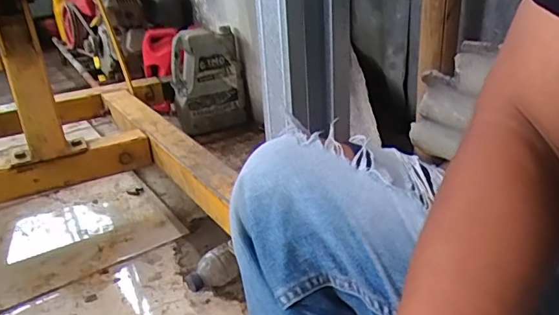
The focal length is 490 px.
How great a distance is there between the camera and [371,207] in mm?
373

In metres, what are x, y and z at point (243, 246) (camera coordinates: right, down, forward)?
(-0.030, 0.075, 0.411)

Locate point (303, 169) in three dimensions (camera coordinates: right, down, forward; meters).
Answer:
(0.020, 0.010, 0.393)

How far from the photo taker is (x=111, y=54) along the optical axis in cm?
162.4

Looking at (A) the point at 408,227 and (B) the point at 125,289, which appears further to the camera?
(B) the point at 125,289

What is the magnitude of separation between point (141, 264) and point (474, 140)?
79.3 centimetres

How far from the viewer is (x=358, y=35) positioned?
1.096 metres

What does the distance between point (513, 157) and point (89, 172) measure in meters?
0.951

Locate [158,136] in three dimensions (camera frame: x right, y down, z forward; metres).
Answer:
(-0.260, -0.045, 1.053)

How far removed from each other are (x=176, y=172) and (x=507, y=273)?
0.778 m

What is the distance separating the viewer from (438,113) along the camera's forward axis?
827 mm

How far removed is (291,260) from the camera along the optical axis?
1.211 feet

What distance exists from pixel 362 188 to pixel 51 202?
1003mm

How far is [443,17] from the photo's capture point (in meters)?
0.830

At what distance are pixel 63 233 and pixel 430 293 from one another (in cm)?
99.4

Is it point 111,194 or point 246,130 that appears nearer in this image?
point 111,194

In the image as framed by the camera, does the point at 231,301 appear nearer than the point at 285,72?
No

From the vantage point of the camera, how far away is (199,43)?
1.342 meters

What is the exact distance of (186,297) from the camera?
0.864 m

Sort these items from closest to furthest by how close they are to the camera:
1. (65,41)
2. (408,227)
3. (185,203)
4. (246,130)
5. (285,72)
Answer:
(408,227) → (285,72) → (185,203) → (246,130) → (65,41)

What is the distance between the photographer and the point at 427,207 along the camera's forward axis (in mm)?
369

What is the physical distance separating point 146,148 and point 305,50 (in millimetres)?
508

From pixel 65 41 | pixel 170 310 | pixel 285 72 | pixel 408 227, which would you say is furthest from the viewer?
pixel 65 41
